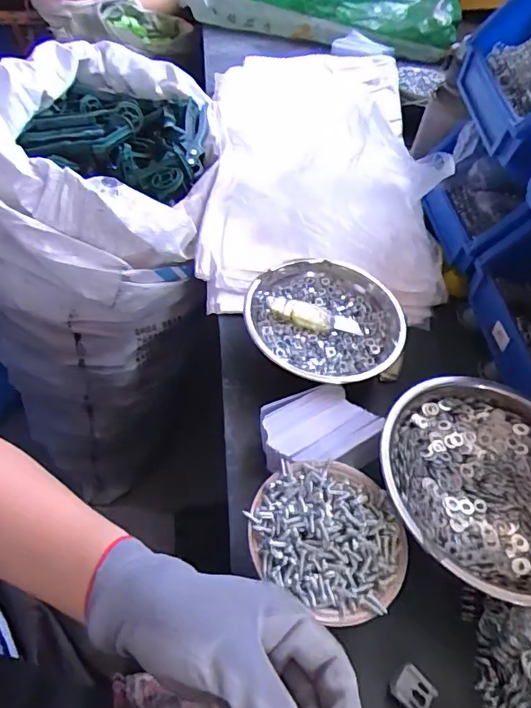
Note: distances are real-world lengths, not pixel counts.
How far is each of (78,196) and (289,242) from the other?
0.869ft

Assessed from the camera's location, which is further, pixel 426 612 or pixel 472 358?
pixel 472 358

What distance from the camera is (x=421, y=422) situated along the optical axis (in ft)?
1.53

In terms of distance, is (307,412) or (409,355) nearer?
(307,412)

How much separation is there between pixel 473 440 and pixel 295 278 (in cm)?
25.5

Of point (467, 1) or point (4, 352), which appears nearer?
point (4, 352)

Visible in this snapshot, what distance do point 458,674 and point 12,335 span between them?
2.207ft

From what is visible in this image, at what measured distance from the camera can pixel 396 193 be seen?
23.40 inches

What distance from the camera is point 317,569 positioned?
0.39 m

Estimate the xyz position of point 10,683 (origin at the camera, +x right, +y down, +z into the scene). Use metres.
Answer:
(-0.193, 0.249, 0.388)

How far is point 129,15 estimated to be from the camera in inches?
53.49

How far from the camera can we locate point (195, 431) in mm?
845

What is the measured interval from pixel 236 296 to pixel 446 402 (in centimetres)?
26.6

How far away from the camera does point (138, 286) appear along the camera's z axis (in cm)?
61.9

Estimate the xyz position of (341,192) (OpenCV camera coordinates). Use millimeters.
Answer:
(94, -199, 612)

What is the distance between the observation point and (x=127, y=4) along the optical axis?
1361 mm

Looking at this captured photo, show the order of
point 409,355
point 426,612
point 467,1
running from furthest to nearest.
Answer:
point 467,1, point 409,355, point 426,612

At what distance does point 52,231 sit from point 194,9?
0.87 metres

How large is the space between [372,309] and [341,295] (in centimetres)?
4.0

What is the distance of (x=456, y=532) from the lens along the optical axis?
1.328 feet

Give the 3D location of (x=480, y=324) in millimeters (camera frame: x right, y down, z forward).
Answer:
(240, -35, 574)

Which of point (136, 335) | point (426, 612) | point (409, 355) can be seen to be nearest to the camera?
point (426, 612)

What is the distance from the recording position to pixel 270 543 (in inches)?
15.39
